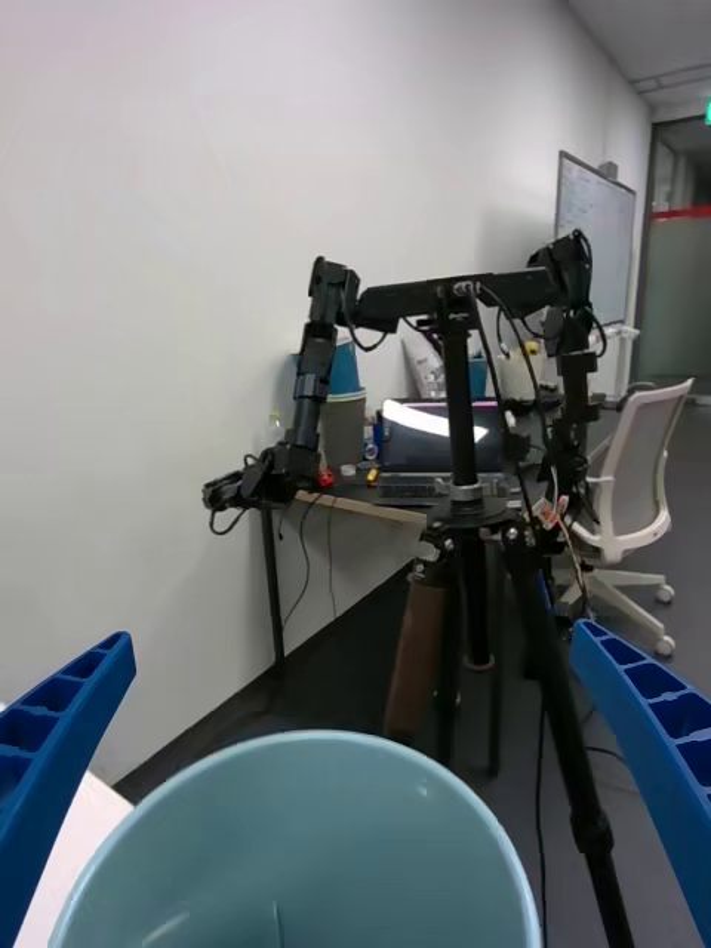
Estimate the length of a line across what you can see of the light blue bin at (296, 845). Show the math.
Real size ≈ 15.7 cm
Edge pixels: (107, 839), (508, 839)
Apparent size = 508 − 107 = 401 px
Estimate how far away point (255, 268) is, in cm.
167.6
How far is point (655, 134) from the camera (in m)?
5.516
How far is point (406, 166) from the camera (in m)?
2.223
